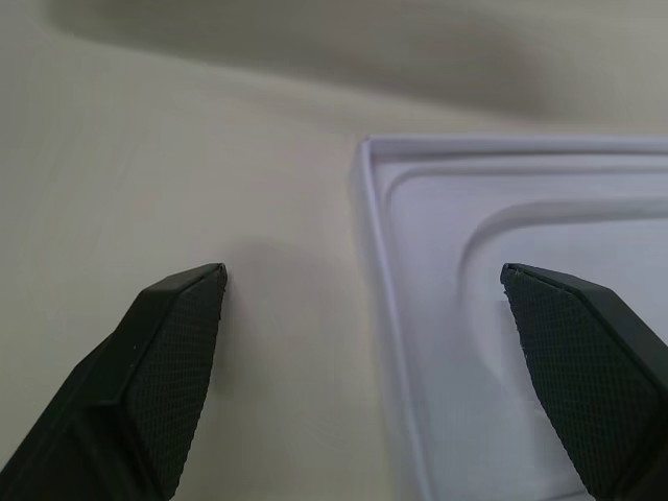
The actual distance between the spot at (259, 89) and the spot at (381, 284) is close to 77 mm.
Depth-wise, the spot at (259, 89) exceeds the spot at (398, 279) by 30 mm.
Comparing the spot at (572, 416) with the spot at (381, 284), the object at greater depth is the spot at (381, 284).
